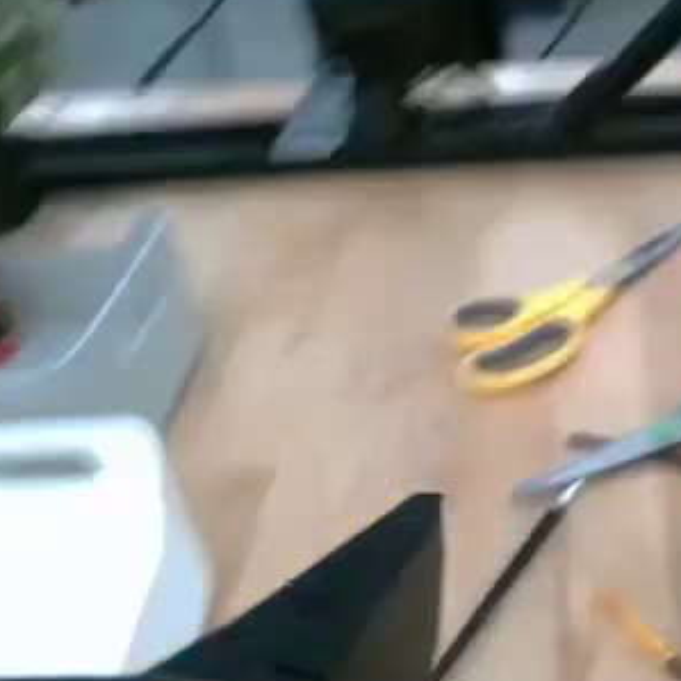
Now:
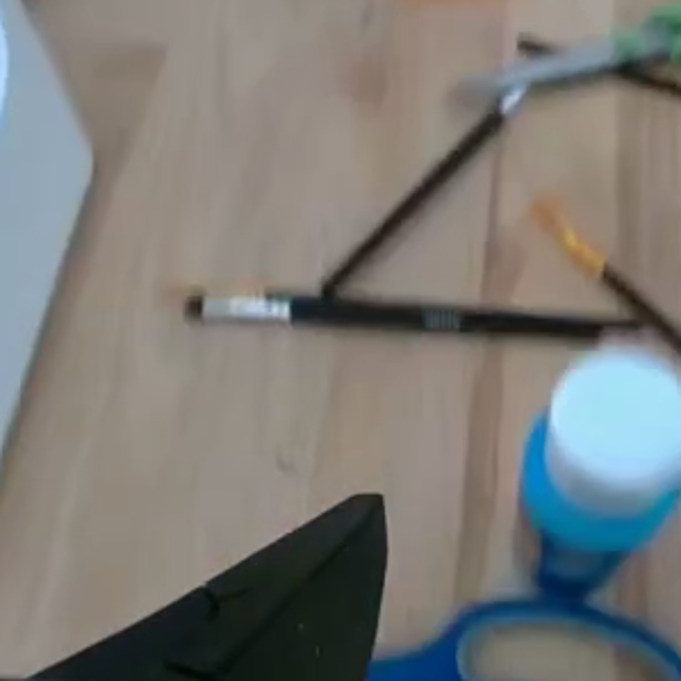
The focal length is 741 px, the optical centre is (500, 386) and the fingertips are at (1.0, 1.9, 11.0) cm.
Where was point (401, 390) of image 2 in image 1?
out of view
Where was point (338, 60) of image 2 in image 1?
[413, 470]
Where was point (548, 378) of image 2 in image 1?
out of view
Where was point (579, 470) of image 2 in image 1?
out of view
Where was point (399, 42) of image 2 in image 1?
[466, 449]
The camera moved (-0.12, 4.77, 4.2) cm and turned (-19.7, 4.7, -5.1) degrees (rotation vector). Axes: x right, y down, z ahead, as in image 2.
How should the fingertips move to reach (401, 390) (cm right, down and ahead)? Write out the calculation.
In image 1: out of view, so can't triangulate
Depth ≈ 24.1 cm
Right of the camera = (x - centre x) * depth / focal length = (401 - 500) * 24.1 / 741 = -3.2 cm
Down from the camera = (y - centre y) * depth / focal length = (390 - 386) * 24.1 / 741 = 0.1 cm
Offset = (right, down, depth) - fingertips = (-3.2, 0.1, 24.1) - (1.0, 1.9, 11.0) = (-4.2, -1.8, 13.1) cm
Would closing now pinch that exact spot? no
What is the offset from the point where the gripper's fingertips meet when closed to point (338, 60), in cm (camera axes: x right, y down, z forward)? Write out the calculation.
In image 1: (413, 470)
Lens distortion: small
Corrected for the turn = (413, 470) rotated by (19.7, -4.7, 5.1) degrees = (352, 200)
Shift in y = 200 - 60 = 140 px
Pixels from centre = 200 - 386 = -186 px
Depth = (focal length * move down - pixels from centre * move ahead) / shift = (741 * 4.77 - (-186) * 4.2) / 140 = (3534.57 - (-781.2)) / 140 = 4315.77 / 140 = 30.8 cm
Right of the camera ≈ -6.8 cm
Down from the camera ≈ -13.7 cm
Offset = (right, down, depth) - fingertips = (-6.8, -13.7, 30.8) - (1.0, 1.9, 11.0) = (-7.8, -15.6, 19.8) cm
Would closing now pinch that exact spot? no
